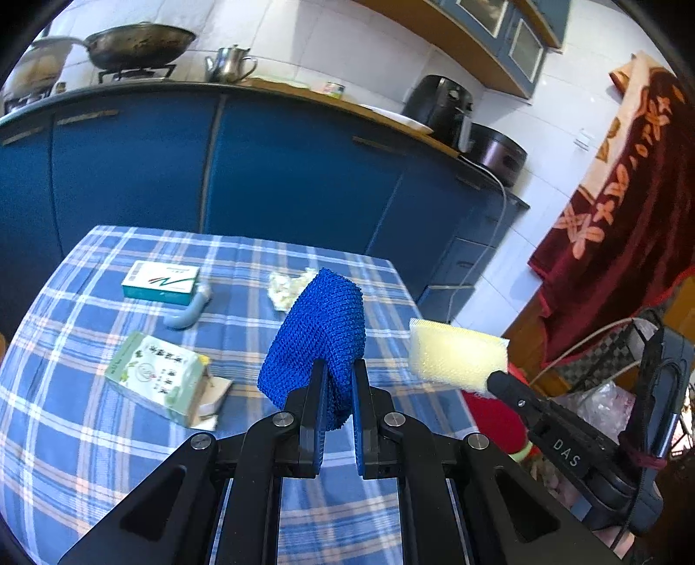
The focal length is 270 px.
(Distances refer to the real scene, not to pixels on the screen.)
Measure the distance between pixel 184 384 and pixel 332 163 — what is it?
543 millimetres

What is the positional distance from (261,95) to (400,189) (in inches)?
17.47

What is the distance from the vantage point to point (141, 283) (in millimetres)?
240

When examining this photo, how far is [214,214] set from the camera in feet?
1.71

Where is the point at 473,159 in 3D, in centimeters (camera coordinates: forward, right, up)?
(90.7, 54.6, 57.0)

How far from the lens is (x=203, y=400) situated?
0.18 metres

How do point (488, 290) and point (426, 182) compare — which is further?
point (488, 290)

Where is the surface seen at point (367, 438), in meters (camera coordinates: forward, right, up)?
(0.068, 0.007, -0.039)

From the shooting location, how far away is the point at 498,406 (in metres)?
0.46

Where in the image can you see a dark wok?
(139,44)

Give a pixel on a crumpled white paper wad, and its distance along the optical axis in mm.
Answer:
(286,286), 297 mm

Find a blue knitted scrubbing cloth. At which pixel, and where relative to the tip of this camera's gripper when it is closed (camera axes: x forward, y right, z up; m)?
(319,330), offset (-0.007, -0.010, 0.019)

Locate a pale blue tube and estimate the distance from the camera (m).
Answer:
[188, 311], 0.243 m

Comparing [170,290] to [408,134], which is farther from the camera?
[408,134]

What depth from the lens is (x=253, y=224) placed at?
0.58m

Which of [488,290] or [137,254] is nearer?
[137,254]

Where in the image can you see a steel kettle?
(230, 64)

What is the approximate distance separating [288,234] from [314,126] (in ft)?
0.89

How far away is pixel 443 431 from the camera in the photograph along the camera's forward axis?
24.9cm

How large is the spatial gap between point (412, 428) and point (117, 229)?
48.3 centimetres

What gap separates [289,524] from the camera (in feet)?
0.47

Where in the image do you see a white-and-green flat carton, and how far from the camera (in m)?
(160, 281), 0.251 m

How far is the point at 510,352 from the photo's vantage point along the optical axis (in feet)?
3.35
